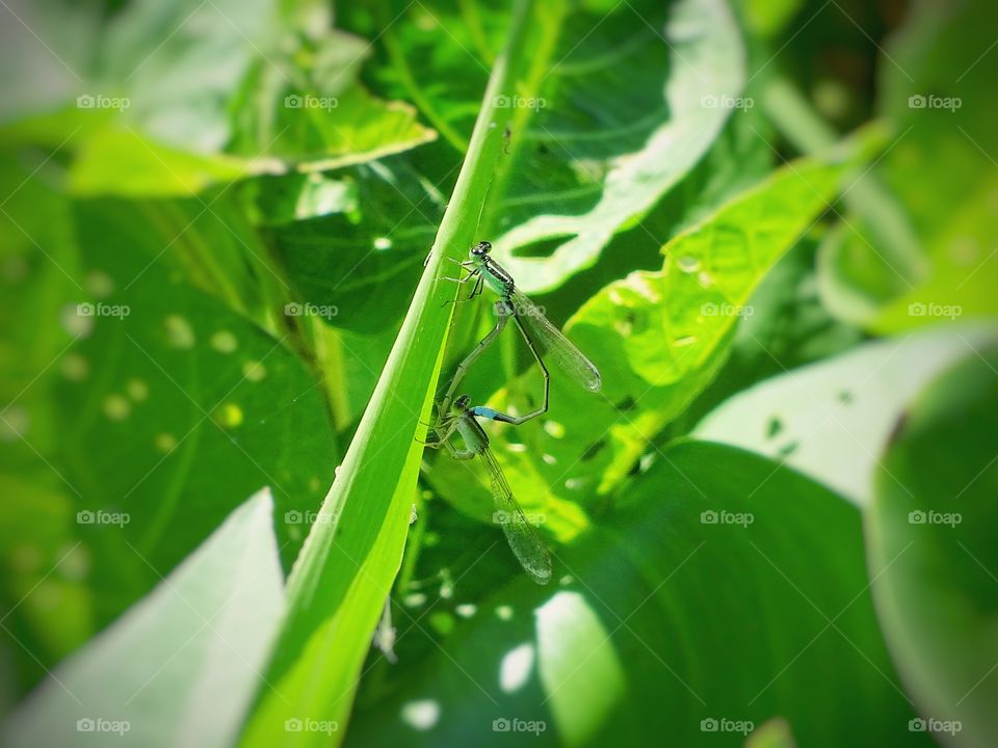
### Report the depth value at the damselfly near [497, 482]. Reply in plain English.
From where the picture was taken, the damselfly near [497, 482] is about 10.6 centimeters away.

### Does the mating damselfly pair surpass 0.8 centimeters in width?
yes

### Find the depth of the mating damselfly pair. Reply in plain English.
The image puts the mating damselfly pair at a depth of 10.7 centimeters.

### Estimate the physical length of the mating damselfly pair from the picture. Reply in plain English.
Judging from the image, the mating damselfly pair is about 4.0 centimeters long.

### Where along the depth axis is the broad green leaf near [173, 405], counting from the camera? Reply in plain English.
The image puts the broad green leaf near [173, 405] at a depth of 10.4 centimeters.

### What's the distance between the damselfly near [497, 482] and the broad green leaf near [173, 405]? Reply in plain English.
Measured point to point, the damselfly near [497, 482] and the broad green leaf near [173, 405] are 3.8 centimeters apart.

